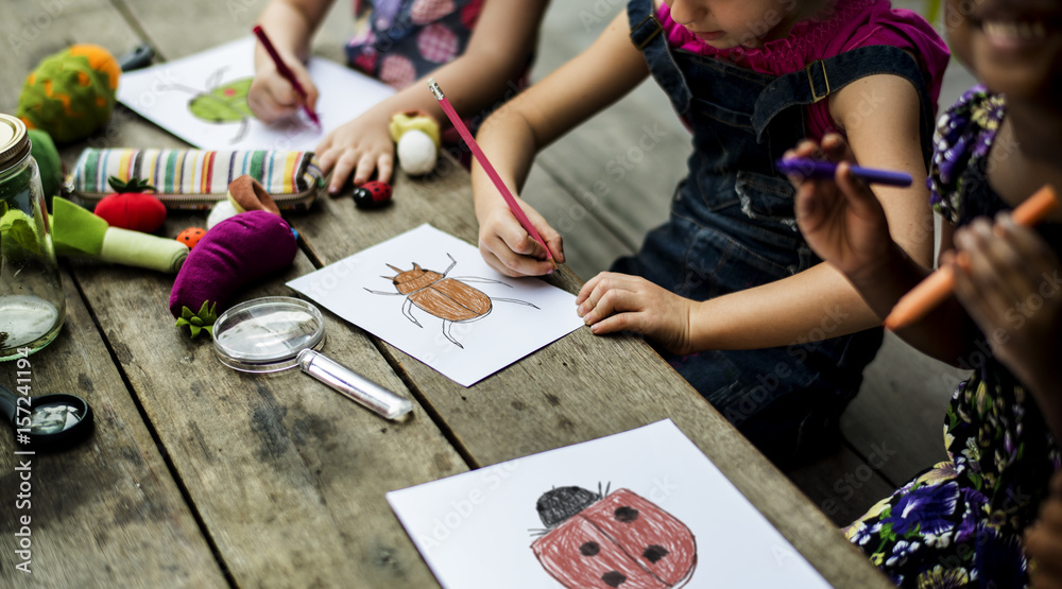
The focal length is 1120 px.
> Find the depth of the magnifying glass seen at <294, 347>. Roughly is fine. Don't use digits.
Thirty-three inches.
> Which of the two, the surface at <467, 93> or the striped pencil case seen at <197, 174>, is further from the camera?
The surface at <467, 93>.
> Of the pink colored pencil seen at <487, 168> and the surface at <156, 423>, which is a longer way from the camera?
The pink colored pencil seen at <487, 168>.
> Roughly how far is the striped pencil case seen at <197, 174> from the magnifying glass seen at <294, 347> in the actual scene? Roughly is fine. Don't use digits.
Ten inches.
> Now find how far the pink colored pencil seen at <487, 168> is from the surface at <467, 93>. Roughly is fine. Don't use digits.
Thirteen inches.
